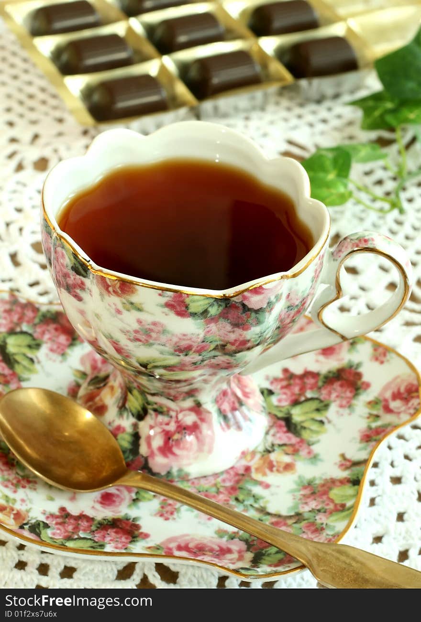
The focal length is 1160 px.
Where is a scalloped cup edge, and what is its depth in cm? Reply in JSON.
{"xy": [183, 148], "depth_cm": 36.4}
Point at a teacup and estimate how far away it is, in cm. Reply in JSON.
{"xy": [202, 325], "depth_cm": 31.1}
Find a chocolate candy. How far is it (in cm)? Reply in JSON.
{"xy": [127, 97], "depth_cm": 48.7}
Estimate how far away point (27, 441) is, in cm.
35.1
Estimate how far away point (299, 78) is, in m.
0.53
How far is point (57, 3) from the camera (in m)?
0.54
